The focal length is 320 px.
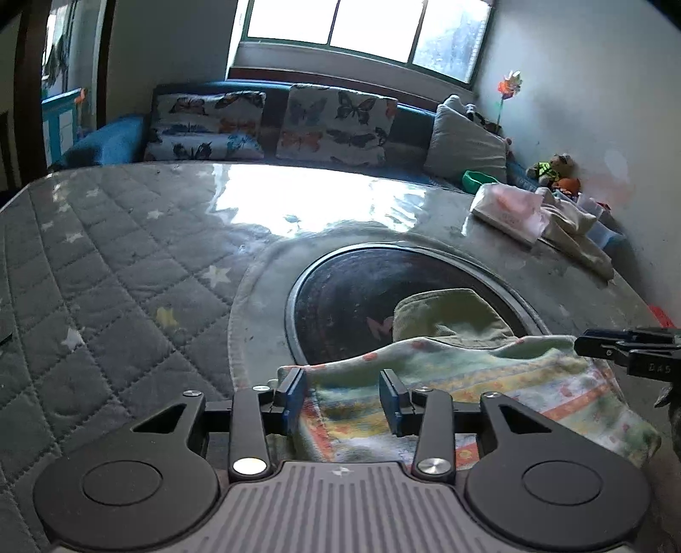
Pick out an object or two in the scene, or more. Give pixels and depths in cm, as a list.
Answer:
- striped cloth (489,383): 19.4 cm

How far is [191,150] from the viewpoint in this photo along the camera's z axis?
48.39 inches

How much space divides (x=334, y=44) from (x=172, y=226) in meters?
2.518

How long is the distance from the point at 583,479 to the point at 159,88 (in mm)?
1977

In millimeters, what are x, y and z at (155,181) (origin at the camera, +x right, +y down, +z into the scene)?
(-260, -164, 362)

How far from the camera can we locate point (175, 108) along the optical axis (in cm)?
123.1

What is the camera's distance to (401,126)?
1.666m

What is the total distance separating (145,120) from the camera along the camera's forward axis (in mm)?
1202

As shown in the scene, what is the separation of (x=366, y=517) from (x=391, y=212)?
402mm

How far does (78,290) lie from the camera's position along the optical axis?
195 millimetres

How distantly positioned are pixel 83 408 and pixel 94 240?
0.195 metres

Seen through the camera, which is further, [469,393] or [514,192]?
[514,192]

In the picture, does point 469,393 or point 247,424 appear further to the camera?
point 469,393

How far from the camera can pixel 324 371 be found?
0.178 meters

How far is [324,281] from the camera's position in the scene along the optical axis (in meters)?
0.273

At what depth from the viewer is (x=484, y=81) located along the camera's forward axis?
2.111 m

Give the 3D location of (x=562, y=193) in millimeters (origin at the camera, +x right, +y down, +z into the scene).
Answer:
(1223, -589, 1383)

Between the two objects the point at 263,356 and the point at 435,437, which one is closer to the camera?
the point at 435,437
